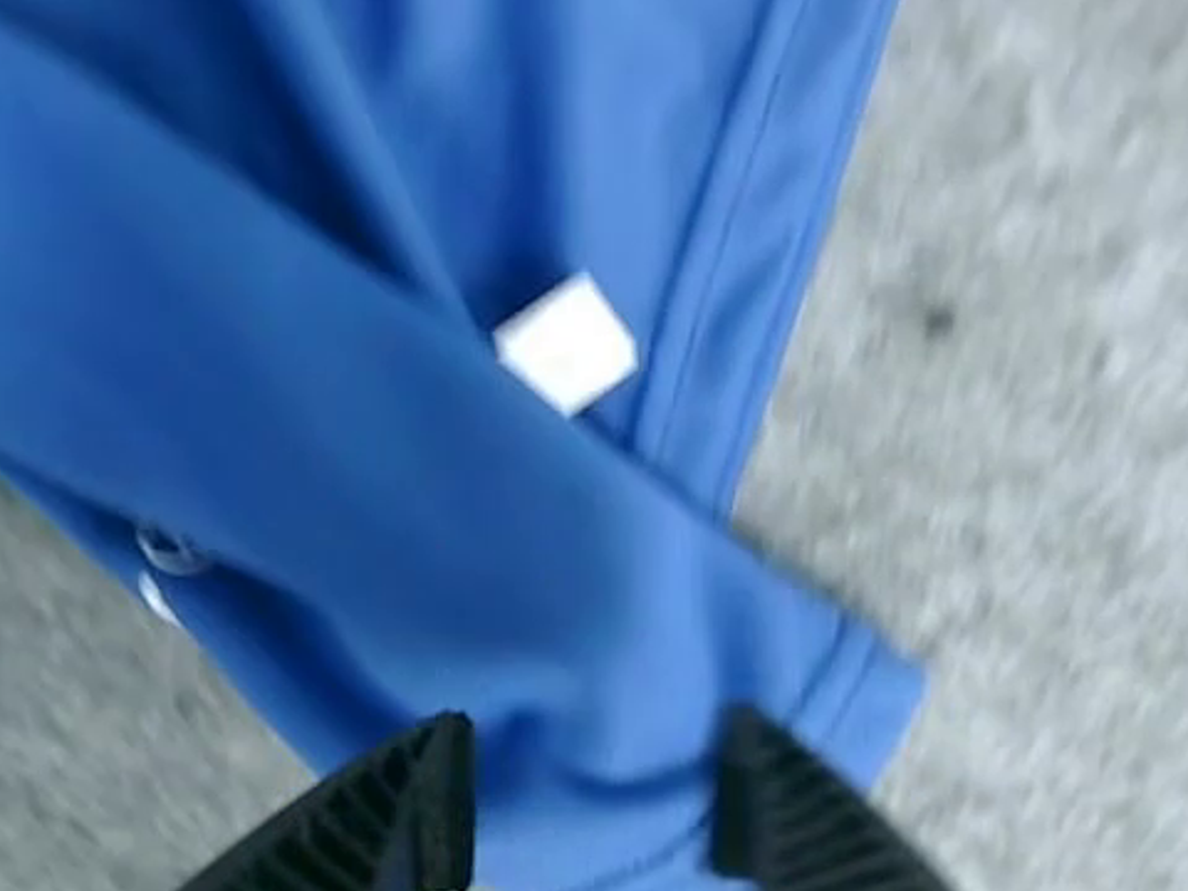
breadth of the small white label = 1.9 cm
